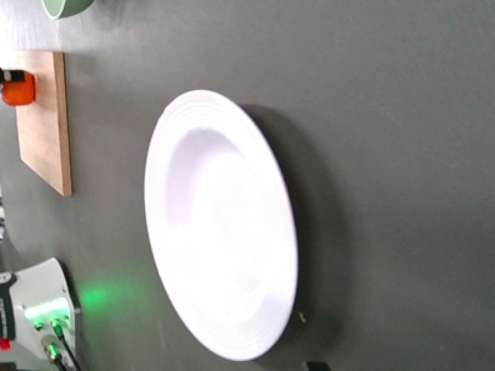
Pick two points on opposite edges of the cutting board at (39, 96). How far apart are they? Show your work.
Actual span ≈ 23.1 cm
Edge pixels: (37, 51), (45, 180)
Apparent span = √((45 - 37)² + (180 - 51)²) = 129 px
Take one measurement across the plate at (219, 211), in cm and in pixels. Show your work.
Actual span ≈ 21.0 cm
Edge pixels: (194, 92), (247, 359)
Apparent span = √((247 - 194)² + (359 - 92)²) = 272 px
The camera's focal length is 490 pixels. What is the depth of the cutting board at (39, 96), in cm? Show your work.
Depth = focal length · actual span / apparent span = 490 · 23.1 / 129 = 87.7 cm
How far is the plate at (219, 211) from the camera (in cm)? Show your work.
Depth = focal length · actual span / apparent span = 490 · 21.0 / 272 = 37.8 cm
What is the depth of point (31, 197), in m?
1.093
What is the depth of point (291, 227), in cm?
30.0
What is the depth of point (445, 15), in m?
0.235
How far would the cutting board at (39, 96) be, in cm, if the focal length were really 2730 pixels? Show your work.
Depth = focal length · actual span / apparent span = 2730 · 23.1 / 129 = 488.9 cm
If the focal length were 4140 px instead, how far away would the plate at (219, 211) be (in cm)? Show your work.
Depth = focal length · actual span / apparent span = 4140 · 21.0 / 272 = 319.6 cm
